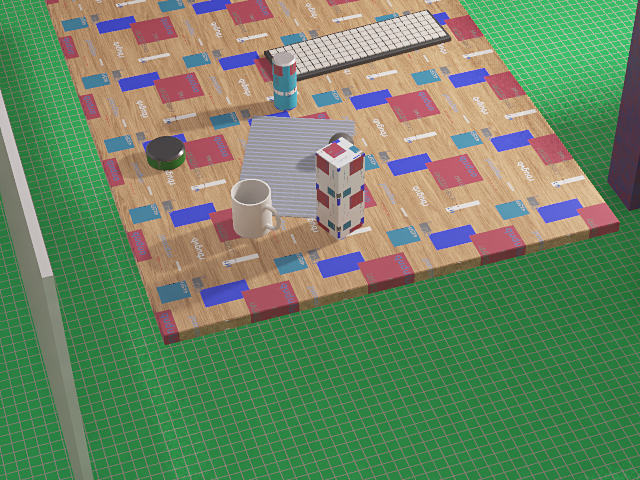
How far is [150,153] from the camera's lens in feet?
10.130

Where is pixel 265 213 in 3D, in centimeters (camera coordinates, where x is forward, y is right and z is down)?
(290.7, -11.1, -5.4)

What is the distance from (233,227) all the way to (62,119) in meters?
1.948

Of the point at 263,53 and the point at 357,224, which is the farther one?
the point at 263,53

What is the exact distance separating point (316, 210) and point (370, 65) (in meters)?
0.568

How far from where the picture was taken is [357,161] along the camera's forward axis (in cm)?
282.7

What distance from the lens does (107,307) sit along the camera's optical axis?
161.95 inches

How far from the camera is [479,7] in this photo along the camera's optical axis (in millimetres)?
5195

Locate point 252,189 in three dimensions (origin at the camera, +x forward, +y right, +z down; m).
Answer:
(2.950, -0.140, -0.105)

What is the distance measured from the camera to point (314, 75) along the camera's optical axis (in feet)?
10.931

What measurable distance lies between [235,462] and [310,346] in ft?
1.471

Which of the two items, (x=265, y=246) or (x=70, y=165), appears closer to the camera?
(x=265, y=246)

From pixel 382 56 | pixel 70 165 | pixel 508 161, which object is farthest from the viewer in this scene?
pixel 70 165

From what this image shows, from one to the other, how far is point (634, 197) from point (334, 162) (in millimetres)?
1799

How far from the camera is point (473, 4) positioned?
521.0 cm

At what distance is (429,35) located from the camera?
11.236ft

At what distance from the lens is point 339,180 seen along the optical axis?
9.250 feet
